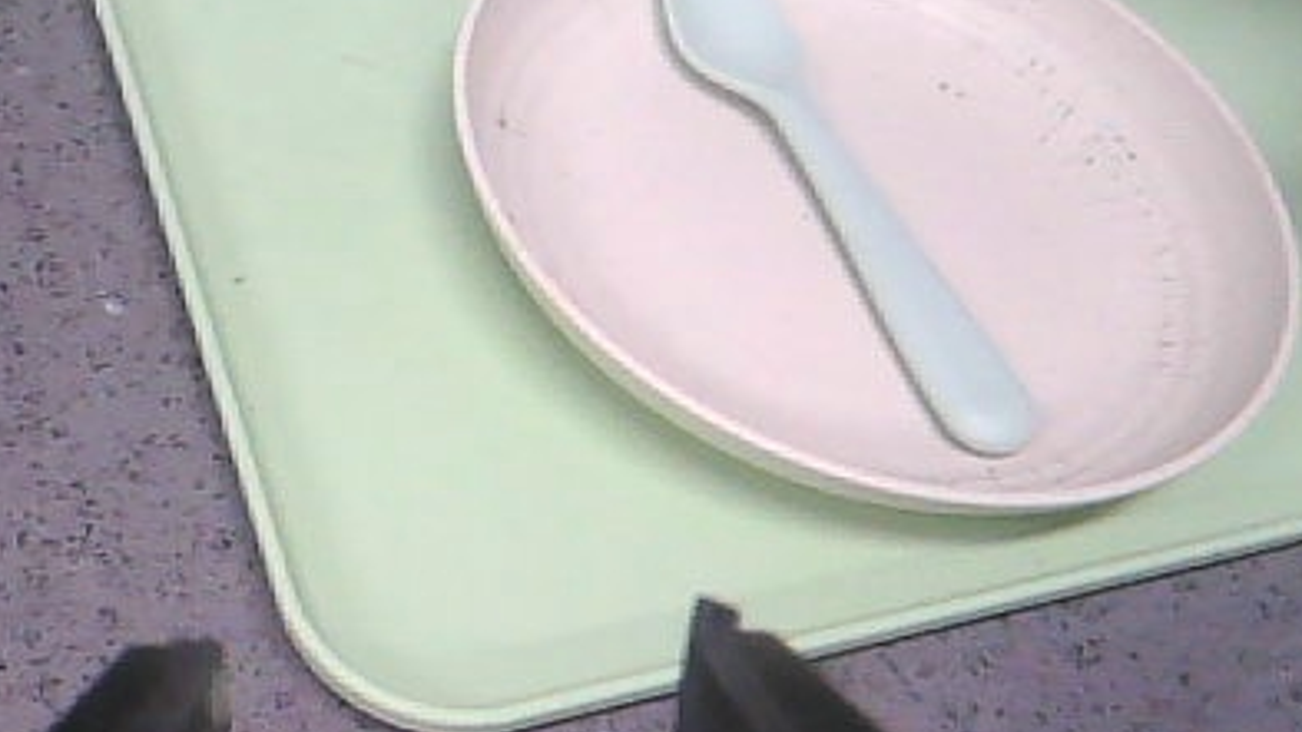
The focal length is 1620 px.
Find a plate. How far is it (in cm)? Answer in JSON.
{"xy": [1068, 170], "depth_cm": 41.4}
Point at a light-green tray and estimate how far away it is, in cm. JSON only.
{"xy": [495, 538], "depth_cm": 32.1}
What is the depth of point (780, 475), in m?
0.325
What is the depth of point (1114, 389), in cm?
36.7
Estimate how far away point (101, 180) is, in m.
0.364
